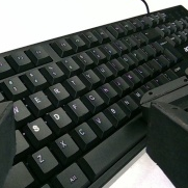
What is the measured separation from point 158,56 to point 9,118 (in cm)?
22.8

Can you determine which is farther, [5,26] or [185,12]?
[185,12]

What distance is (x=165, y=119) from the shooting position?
3.50 inches

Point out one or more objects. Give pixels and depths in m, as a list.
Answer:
- keyboard [92, 80]: 0.197 m

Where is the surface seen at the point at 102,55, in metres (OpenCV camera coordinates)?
(0.007, -0.038, 0.225)

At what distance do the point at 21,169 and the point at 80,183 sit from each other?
0.125 ft

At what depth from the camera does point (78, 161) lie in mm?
151

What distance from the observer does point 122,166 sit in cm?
16.6

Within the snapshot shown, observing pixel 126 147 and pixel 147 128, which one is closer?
pixel 126 147

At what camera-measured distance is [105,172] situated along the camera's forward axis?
15.6 centimetres

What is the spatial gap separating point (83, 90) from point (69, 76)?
0.72 inches

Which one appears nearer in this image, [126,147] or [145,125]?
[126,147]

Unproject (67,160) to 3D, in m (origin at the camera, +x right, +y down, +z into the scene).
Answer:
(-0.018, 0.043, 0.144)

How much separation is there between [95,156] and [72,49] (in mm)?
103

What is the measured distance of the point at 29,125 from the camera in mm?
145

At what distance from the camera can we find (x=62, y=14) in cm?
28.5

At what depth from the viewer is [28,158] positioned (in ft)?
0.443

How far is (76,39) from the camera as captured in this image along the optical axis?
22.2 cm
